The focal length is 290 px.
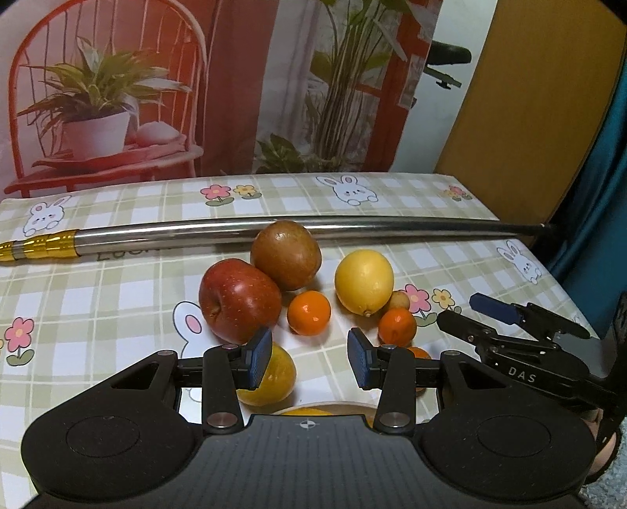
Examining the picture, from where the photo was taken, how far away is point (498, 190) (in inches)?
21.57

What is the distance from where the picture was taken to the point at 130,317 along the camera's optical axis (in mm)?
220

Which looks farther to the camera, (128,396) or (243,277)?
(243,277)

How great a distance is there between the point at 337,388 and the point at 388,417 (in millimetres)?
169

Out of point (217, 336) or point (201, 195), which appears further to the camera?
point (201, 195)

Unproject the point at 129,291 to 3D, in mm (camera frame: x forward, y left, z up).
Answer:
(238, 168, -25)

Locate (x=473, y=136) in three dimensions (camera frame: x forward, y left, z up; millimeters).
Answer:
(529, -363, 281)

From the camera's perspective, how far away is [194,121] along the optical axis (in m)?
0.491

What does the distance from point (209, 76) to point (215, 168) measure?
0.207 meters

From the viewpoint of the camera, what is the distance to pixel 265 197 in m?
0.385

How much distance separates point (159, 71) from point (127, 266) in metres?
0.373

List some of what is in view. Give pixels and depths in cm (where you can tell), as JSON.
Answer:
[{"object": "brown round fruit", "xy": [285, 253], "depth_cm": 23.7}, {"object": "small yellow fruit", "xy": [270, 378]}, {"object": "large lemon", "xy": [363, 281], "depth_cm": 24.6}, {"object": "mandarin", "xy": [308, 312], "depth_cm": 23.2}, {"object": "red apple", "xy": [238, 299], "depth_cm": 19.6}]

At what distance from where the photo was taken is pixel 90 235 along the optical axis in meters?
0.239

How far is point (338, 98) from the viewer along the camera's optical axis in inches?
22.24

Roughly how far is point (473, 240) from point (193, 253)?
399mm

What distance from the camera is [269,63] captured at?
45.9cm

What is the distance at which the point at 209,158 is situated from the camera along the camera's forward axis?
1.850 feet

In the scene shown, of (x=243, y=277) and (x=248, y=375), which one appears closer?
(x=248, y=375)
